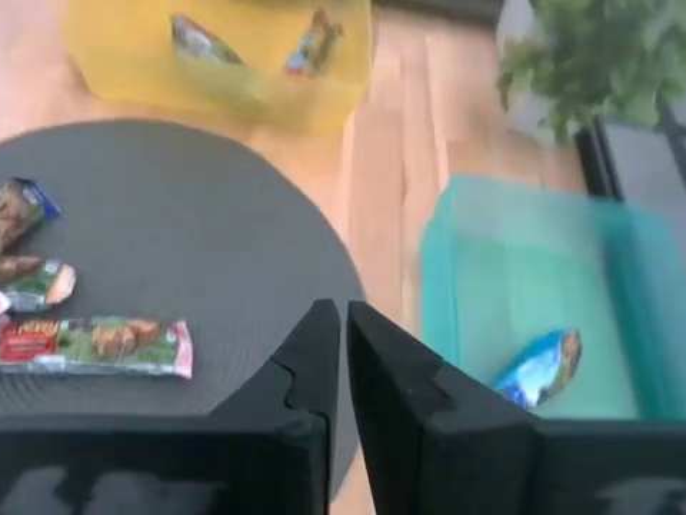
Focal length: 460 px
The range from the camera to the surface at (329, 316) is 100 millimeters.
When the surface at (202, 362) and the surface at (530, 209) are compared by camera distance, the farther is the surface at (530, 209).
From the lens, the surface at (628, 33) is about 391 millimeters away.
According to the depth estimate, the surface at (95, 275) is 320 millimeters from the camera.
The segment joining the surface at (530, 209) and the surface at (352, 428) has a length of 226 millimeters.
